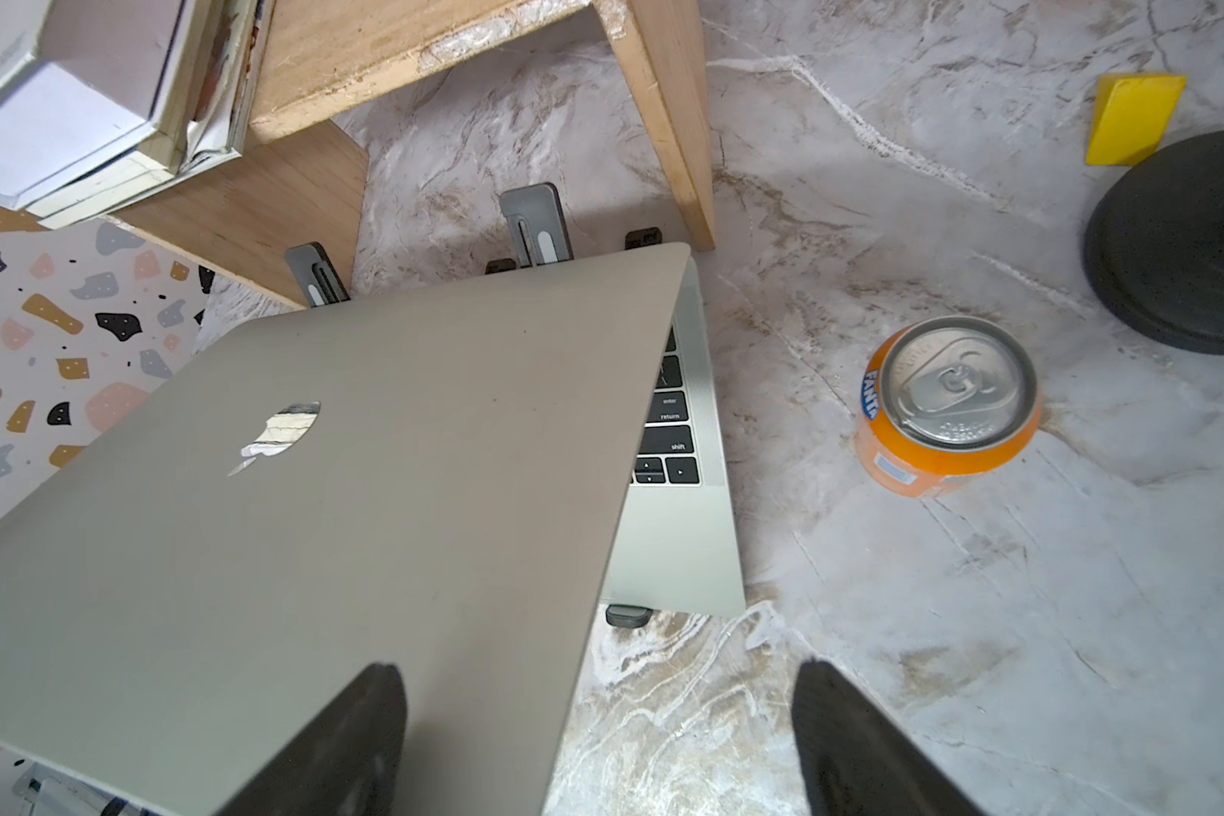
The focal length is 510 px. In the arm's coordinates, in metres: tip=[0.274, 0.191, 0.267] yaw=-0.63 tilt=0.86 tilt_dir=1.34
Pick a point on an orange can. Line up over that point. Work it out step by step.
Orange can: at (948, 386)
Going straight down, the gripper lands at: (772, 612)
Error right in the picture ≈ 0.090 m
Error up in the picture ≈ 0.088 m
Picture right, in the arm's axes = (cos(yaw), sin(yaw)) = (cos(-0.63), sin(-0.63)) = (0.808, -0.589)
Picture up, in the arm's axes = (-sin(yaw), cos(yaw)) = (0.589, 0.808)
Move = error right × picture right + error up × picture up = 0.090 × (0.808, -0.589) + 0.088 × (0.589, 0.808) = (0.125, 0.018) m
New position = tip + move = (0.274, 0.191) + (0.125, 0.018) = (0.399, 0.209) m
Distance to move = √(0.125² + 0.018²) = 0.126 m
Lined up to begin with (within 0.02 m)? 0.126 ≥ 0.02, so no
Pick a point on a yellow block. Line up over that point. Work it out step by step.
Yellow block: at (1135, 98)
Going straight down, the gripper lands at: (772, 612)
Error right in the picture ≈ 0.221 m
Error up in the picture ≈ 0.257 m
Picture right, in the arm's axes = (cos(yaw), sin(yaw)) = (cos(-0.63), sin(-0.63)) = (0.808, -0.589)
Picture up, in the arm's axes = (-sin(yaw), cos(yaw)) = (0.589, 0.808)
Move = error right × picture right + error up × picture up = 0.221 × (0.808, -0.589) + 0.257 × (0.589, 0.808) = (0.330, 0.077) m
New position = tip + move = (0.274, 0.191) + (0.330, 0.077) = (0.604, 0.268) m
Distance to move = √(0.330² + 0.077²) = 0.339 m
Lined up to begin with (within 0.02 m)? 0.339 ≥ 0.02, so no
